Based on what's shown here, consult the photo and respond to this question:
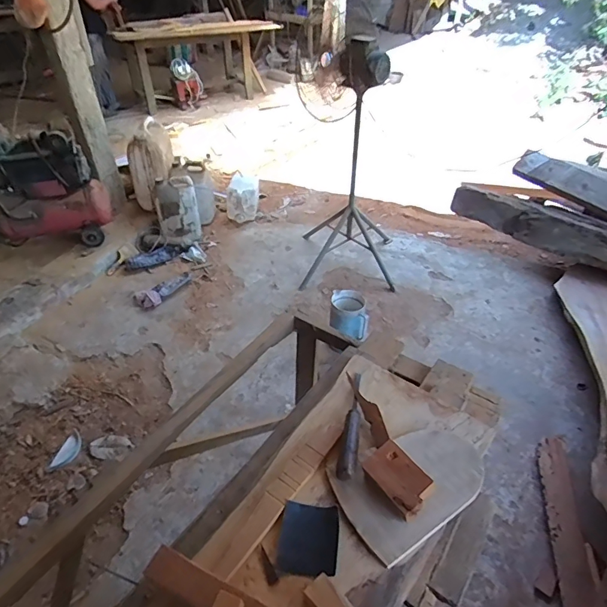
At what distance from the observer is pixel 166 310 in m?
2.103

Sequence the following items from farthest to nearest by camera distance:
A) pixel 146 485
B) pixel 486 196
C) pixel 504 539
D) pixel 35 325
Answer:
1. pixel 486 196
2. pixel 35 325
3. pixel 146 485
4. pixel 504 539

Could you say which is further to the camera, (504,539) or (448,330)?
(448,330)

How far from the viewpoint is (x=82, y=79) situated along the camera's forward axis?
2.238 m

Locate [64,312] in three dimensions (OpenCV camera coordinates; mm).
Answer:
(-1107, 43, 2045)

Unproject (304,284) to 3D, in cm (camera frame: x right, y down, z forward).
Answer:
(0.5, -9.6, 224.7)

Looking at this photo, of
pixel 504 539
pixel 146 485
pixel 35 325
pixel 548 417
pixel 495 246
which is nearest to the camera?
pixel 504 539

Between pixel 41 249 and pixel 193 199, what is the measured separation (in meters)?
0.833

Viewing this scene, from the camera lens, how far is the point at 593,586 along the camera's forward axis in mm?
1190

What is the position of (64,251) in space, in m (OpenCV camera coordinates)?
(-1.272, -0.279, 2.345)

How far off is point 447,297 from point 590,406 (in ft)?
2.627

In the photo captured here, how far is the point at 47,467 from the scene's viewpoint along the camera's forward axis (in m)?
1.501

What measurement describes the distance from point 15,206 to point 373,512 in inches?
90.68

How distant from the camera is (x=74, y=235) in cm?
235.5

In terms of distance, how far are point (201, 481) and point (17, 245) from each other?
5.611 feet

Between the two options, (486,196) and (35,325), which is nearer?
(35,325)

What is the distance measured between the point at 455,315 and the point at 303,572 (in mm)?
1688

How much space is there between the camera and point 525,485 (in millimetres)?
1438

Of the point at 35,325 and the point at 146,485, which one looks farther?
the point at 35,325

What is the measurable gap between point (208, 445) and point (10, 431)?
1004 millimetres

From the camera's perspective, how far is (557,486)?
4.635 ft

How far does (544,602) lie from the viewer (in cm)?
118.1

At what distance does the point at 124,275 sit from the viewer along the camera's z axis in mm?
2281
